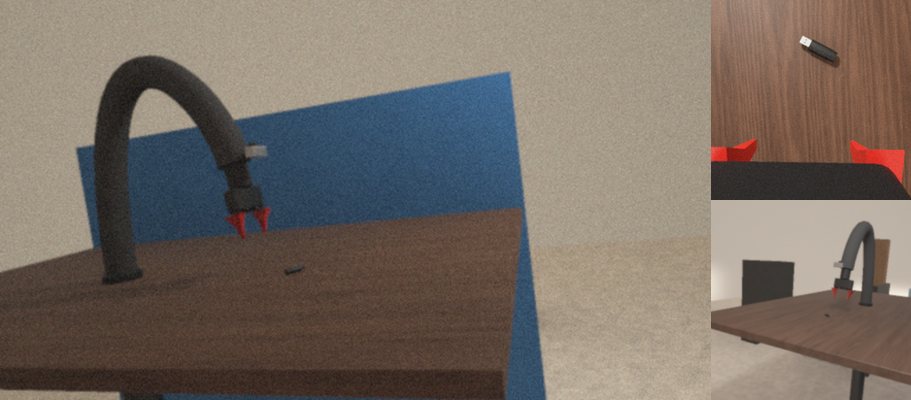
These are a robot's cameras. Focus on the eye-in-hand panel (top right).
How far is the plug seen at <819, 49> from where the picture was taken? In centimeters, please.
Approximately 22.4cm.
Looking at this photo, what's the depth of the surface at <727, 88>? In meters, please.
Looks like 0.237m.
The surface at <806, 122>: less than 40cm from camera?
Yes
